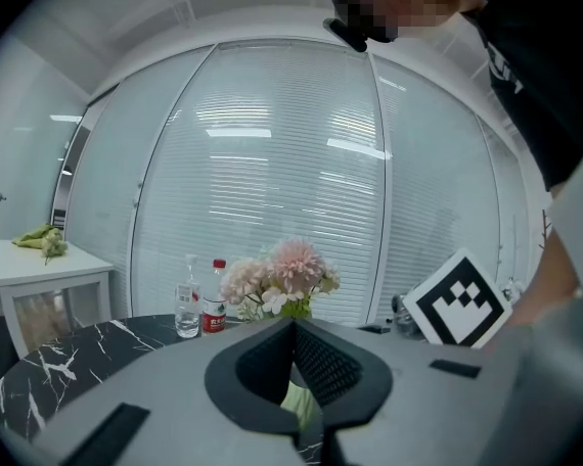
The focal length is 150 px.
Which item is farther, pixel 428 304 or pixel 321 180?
pixel 321 180

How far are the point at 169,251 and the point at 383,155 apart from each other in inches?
40.24

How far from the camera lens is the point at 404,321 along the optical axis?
0.10 metres

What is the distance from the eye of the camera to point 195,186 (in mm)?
578

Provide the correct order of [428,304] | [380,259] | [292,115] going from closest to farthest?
[428,304], [380,259], [292,115]

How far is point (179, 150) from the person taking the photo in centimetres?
58.9

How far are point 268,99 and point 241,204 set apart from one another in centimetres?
54.8

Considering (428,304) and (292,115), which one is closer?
(428,304)

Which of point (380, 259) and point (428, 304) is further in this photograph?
point (380, 259)

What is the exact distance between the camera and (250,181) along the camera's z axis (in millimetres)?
583

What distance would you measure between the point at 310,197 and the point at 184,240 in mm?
537

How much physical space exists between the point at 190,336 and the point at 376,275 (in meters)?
0.67

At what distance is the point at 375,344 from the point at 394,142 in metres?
0.86

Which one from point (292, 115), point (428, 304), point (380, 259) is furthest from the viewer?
point (292, 115)

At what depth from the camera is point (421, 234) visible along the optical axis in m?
0.57

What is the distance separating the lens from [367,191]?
58.4 cm

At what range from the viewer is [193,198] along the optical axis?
0.57 meters

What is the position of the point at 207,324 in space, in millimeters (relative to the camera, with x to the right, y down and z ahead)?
(-220, 236, 333)

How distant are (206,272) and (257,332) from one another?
0.58m

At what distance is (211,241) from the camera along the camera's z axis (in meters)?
0.56

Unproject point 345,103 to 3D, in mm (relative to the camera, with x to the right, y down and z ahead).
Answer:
(264, -646, 621)

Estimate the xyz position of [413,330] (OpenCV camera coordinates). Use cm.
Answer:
(9.5, 7.5, 8.8)

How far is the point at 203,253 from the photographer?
55.8 centimetres
